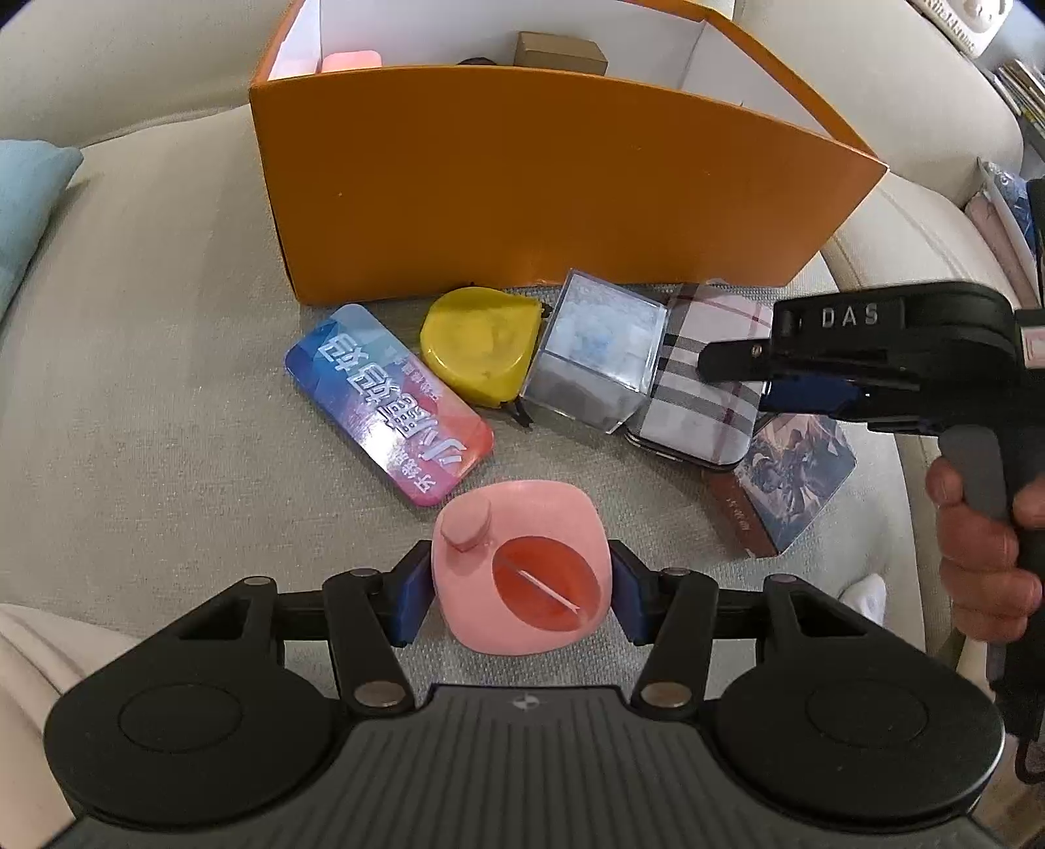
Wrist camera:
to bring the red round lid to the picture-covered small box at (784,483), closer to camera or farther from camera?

farther

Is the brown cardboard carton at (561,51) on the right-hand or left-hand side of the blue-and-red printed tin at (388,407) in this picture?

right

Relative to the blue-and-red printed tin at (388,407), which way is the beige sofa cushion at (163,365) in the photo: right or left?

left

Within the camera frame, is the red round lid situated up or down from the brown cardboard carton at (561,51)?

down

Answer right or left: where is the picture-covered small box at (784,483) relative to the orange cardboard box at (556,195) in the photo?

right

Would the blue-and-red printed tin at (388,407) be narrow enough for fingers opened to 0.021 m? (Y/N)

N

